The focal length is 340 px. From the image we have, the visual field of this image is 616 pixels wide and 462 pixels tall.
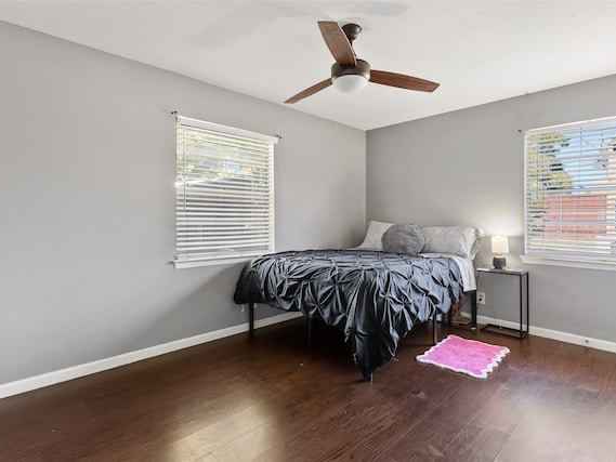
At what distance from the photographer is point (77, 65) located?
2539 millimetres

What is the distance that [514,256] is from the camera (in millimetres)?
3684

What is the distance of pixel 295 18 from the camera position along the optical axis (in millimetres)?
2232

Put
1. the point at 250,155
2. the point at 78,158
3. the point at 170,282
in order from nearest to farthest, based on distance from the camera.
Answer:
the point at 78,158
the point at 170,282
the point at 250,155

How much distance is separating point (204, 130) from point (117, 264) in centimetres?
145

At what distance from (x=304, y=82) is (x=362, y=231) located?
2416mm

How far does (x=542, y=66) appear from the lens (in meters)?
2.93

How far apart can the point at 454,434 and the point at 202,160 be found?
289cm

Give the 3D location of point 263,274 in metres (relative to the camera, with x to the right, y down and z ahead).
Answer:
(-0.42, 0.41, 3.23)

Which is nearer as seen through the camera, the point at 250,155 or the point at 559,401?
the point at 559,401

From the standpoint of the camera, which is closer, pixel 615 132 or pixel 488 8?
pixel 488 8

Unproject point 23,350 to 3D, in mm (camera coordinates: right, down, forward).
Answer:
(-1969, 823, 2334)

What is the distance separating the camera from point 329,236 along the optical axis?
4.57m

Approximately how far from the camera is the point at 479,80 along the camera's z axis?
3234 mm

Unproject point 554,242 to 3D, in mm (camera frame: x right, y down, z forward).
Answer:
(2463, 120, 3453)

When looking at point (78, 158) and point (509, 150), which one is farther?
point (509, 150)

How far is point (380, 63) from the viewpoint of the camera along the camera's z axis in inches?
113

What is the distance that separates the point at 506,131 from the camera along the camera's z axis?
12.2 feet

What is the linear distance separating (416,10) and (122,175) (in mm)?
2454

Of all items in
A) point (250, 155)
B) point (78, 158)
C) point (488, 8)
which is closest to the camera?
point (488, 8)

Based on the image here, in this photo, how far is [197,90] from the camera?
3211mm

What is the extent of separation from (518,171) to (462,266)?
1196 millimetres

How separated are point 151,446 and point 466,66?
11.6 ft
